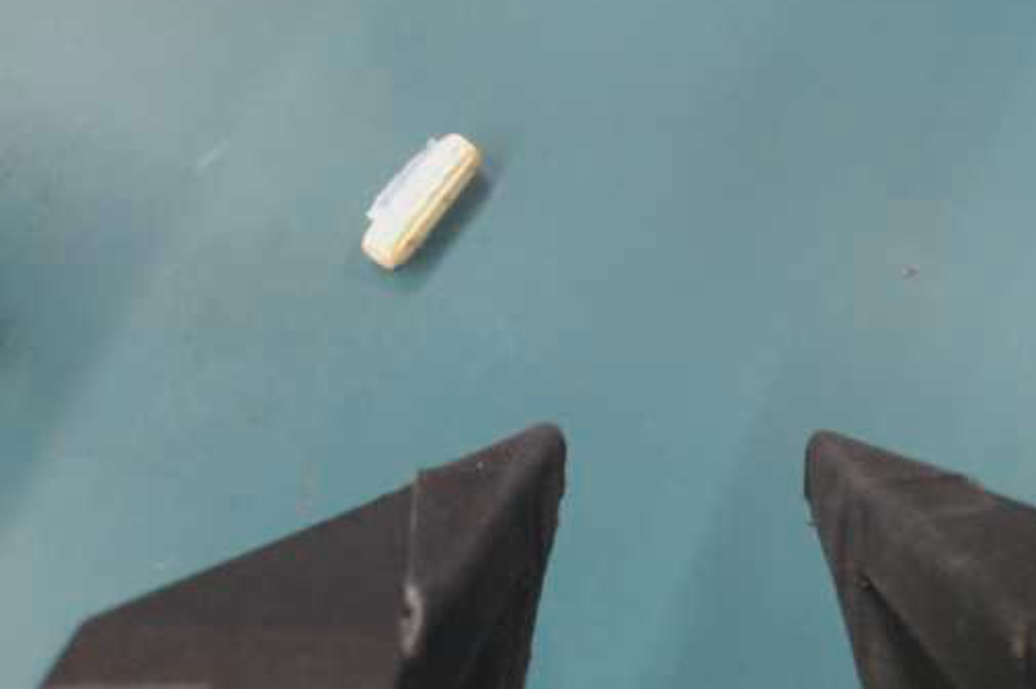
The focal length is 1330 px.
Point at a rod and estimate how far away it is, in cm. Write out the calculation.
Position in the image: (421, 201)
Edge pixels: (370, 257), (464, 138)
Apparent size = √((464 - 370)² + (257 - 138)²) = 152 px
Actual size ≈ 2.5 cm
Depth = focal length · actual size / apparent size = 1330 · 2.5 / 152 = 21.9 cm
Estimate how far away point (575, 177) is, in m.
0.220
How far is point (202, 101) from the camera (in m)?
0.213
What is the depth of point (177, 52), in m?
0.214
